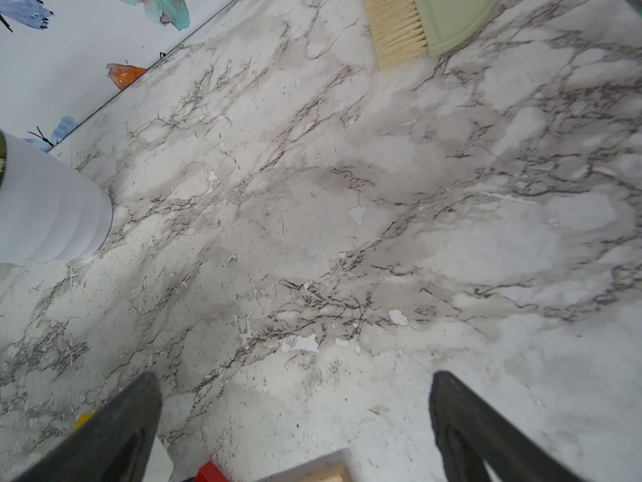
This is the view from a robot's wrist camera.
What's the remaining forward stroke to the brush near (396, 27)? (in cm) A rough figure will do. 23 cm
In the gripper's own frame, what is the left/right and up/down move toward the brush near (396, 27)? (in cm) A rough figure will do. right 9 cm and up 13 cm
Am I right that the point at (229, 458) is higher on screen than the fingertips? no
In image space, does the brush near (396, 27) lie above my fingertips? yes
